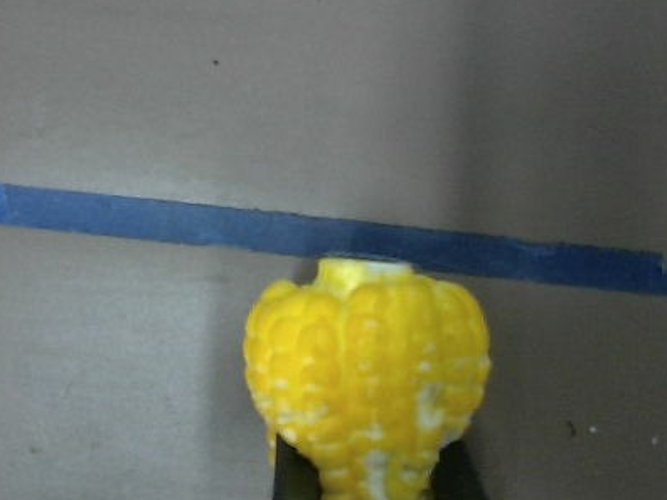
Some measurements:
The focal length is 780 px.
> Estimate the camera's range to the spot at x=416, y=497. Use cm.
Roughly 13.2 centimetres.
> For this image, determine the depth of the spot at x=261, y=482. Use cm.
Roughly 19.1 centimetres.
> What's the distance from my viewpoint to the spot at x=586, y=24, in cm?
Roughly 18.7 centimetres.
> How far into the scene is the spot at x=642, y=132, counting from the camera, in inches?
Roughly 7.4 inches.
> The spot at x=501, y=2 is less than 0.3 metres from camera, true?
Yep.
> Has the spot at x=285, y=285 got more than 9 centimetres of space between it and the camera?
Yep.
